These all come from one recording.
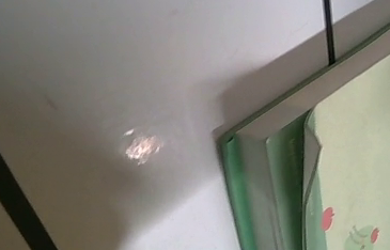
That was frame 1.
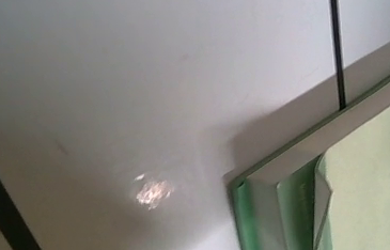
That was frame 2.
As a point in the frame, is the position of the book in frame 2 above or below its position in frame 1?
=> Below.
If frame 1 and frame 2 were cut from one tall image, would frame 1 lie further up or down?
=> Down.
